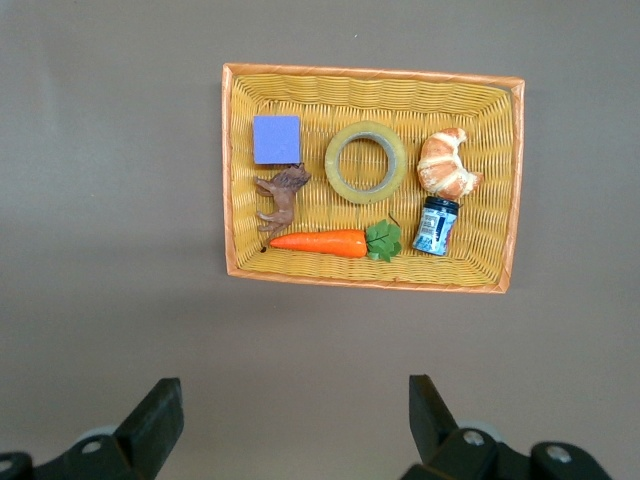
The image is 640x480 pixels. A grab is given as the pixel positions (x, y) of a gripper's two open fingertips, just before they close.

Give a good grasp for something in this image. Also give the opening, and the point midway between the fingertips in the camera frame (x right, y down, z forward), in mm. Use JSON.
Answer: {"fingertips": [[375, 176], [395, 197]], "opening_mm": 42, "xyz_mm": [90, -78, 556]}

